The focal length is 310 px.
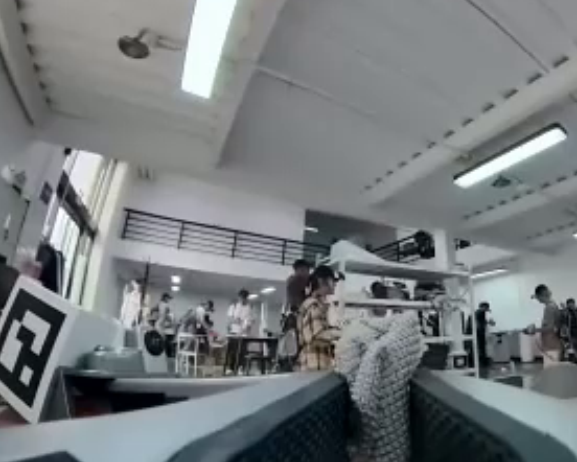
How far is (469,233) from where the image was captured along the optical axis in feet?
14.221

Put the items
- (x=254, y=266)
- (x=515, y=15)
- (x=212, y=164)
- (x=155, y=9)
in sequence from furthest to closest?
(x=254, y=266) > (x=212, y=164) > (x=155, y=9) > (x=515, y=15)

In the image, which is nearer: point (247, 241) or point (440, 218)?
point (440, 218)

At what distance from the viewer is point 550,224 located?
393.8cm

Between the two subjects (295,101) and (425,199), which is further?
(425,199)

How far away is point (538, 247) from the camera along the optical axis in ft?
13.264

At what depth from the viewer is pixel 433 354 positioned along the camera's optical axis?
267.7 cm

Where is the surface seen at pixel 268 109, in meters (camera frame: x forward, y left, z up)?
(2.828, 0.212, 1.094)

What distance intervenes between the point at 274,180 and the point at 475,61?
2.714 metres

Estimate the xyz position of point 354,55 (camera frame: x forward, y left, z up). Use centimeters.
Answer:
(207.2, -42.2, 127.7)

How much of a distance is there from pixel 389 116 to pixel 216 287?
4.584 metres

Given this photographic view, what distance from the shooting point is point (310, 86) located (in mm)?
2465

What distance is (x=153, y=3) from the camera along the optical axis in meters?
1.853

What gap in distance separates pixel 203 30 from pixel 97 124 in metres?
2.317

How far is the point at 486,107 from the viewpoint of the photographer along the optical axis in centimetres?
227.3

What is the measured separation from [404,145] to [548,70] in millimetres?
1587

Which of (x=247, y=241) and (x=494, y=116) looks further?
(x=247, y=241)

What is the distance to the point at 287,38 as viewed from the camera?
2040mm

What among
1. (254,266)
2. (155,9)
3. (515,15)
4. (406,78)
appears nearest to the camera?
(515,15)

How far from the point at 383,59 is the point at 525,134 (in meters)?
1.784

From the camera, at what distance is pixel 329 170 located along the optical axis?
12.377 feet

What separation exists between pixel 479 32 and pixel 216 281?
18.429ft

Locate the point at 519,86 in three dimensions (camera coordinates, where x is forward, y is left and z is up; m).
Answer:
(1.945, -1.804, 1.197)
